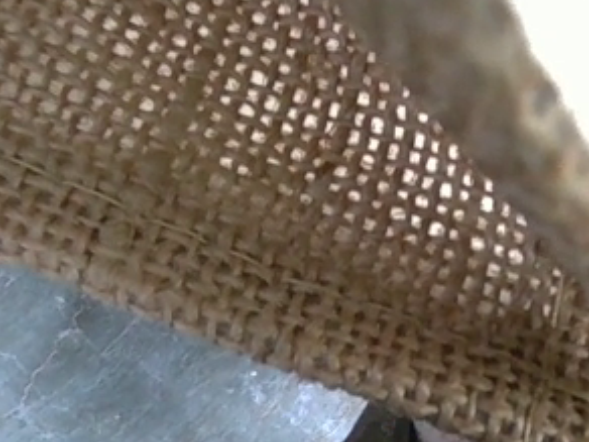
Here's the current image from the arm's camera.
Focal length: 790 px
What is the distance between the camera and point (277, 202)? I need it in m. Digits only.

0.088

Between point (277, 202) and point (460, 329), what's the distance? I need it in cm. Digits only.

2.4

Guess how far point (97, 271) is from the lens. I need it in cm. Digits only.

8.0

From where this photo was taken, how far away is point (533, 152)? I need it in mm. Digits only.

64

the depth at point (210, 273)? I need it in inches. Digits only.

3.2

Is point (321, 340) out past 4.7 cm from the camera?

Yes

